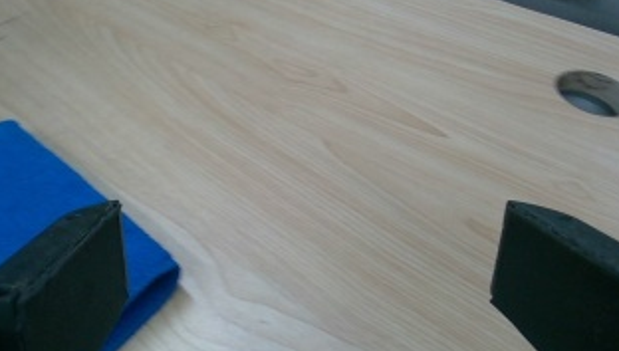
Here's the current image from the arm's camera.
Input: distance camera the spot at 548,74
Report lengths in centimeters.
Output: 32.2 cm
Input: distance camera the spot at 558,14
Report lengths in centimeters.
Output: 152.2 cm
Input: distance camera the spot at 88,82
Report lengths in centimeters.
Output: 28.9 cm
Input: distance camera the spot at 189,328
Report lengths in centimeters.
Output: 18.4 cm
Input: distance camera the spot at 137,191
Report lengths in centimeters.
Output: 23.1 cm
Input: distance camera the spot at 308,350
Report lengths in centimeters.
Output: 18.2 cm
